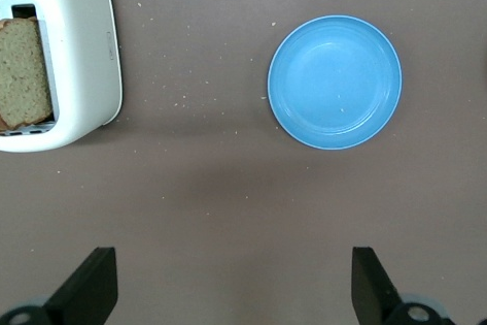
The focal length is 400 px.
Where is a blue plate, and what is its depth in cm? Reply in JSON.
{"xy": [336, 69], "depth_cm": 59.9}
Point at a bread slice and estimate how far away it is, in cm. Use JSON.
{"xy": [4, 64], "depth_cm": 38.4}
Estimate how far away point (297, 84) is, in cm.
60.0
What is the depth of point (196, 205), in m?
0.638
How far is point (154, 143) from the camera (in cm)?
61.6
